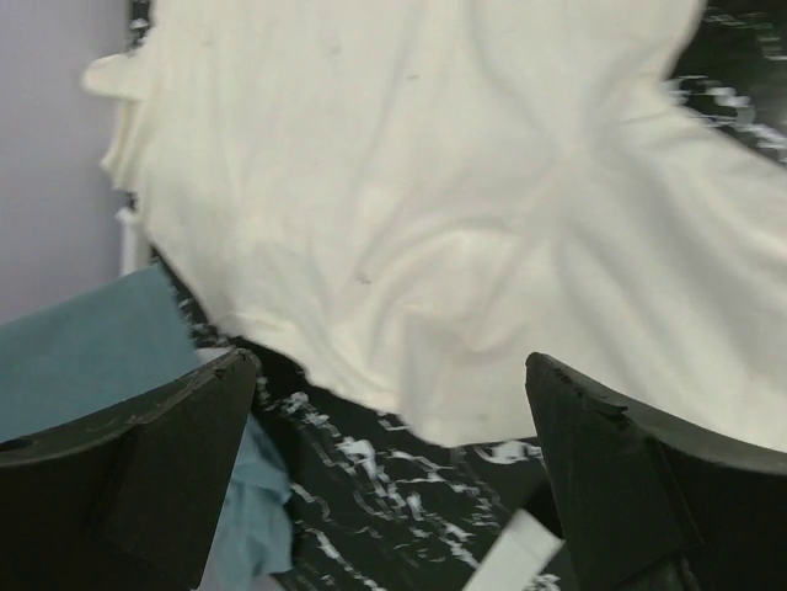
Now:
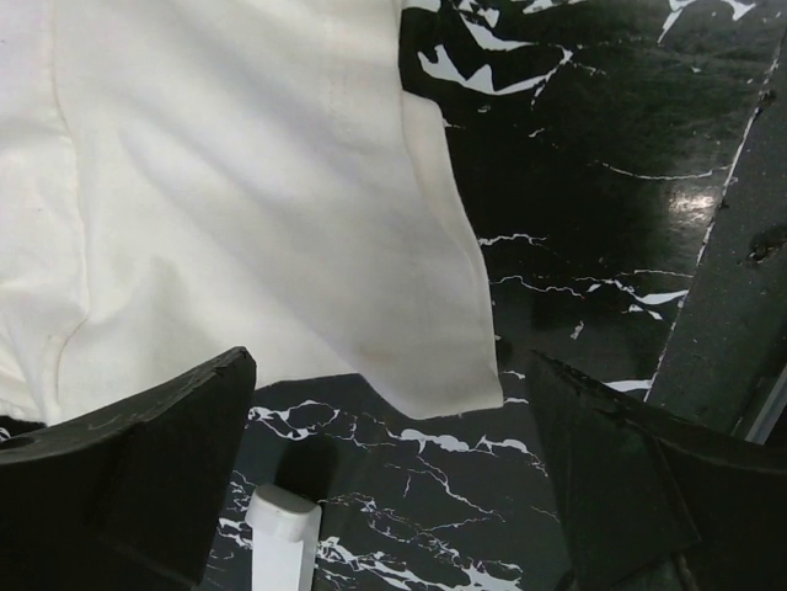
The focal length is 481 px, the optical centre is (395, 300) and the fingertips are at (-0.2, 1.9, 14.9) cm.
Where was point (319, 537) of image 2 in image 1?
[542, 571]
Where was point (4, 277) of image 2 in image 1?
[416, 302]
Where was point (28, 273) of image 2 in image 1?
[434, 305]
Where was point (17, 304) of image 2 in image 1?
[421, 323]
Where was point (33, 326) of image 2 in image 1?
[429, 340]
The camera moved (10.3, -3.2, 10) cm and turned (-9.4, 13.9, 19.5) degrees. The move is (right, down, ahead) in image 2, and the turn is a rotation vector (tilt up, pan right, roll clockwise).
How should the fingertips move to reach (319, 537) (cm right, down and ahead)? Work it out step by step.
Match in image 1: (542, 571)
Lens distortion: small
Corrected for the turn = (542, 571) rotated by (9.4, -13.9, -19.5) degrees = (476, 427)
Disparity in x = 476 - 319 = 157 px
Pixels from centre = 476 - 395 = 81 px
Depth = (focal length * move right - pixels from centre * move ahead) / disparity = (481 * 10.3 - 81 * 10) / 157 = (4954.3 - 810) / 157 = 4144.3 / 157 = 26.4 cm
Right of the camera = (x - centre x) * depth / focal length = (319 - 395) * 26.4 / 481 = -4.2 cm
Down from the camera = (y - centre y) * depth / focal length = (537 - 300) * 26.4 / 481 = 13.0 cm
From the fingertips = (right, down, depth) - fingertips = (-4.2, 13.0, 26.4) - (-0.2, 1.9, 14.9) = (-4.0, 11.1, 11.5) cm
Is that point where the fingertips would close? no
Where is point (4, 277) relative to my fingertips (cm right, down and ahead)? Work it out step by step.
Match in image 1: (416, 302)
Lens distortion: small
Corrected for the turn = (416, 302) rotated by (9.4, -13.9, -19.5) degrees = (285, 236)
Disparity in x = 285 - 4 = 281 px
Pixels from centre = 285 - 395 = -110 px
Depth = (focal length * move right - pixels from centre * move ahead) / disparity = (481 * 10.3 - (-110) * 10) / 281 = (4954.3 - (-1100)) / 281 = 6054.3 / 281 = 21.5 cm
Right of the camera ~ -17.7 cm
Down from the camera ~ -1.0 cm
From the fingertips = (right, down, depth) - fingertips = (-17.7, -1.0, 21.5) - (-0.2, 1.9, 14.9) = (-17.5, -2.9, 6.6) cm
Is that point where the fingertips would close? no
